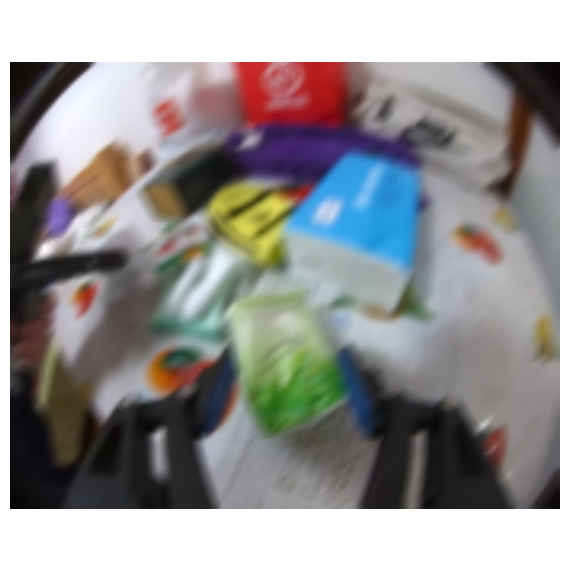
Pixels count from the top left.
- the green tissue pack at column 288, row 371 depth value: 0.104 meters
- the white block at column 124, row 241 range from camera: 0.150 meters
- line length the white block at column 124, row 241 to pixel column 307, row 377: 0.196 meters
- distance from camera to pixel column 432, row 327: 0.140 meters
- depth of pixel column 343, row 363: 0.103 meters
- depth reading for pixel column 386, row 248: 0.116 meters
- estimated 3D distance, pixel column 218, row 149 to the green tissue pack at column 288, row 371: 0.305 meters
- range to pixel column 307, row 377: 0.103 meters
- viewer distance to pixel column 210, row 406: 0.069 meters
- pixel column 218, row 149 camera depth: 0.241 meters
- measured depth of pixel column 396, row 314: 0.150 meters
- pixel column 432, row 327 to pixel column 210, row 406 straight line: 0.162 meters
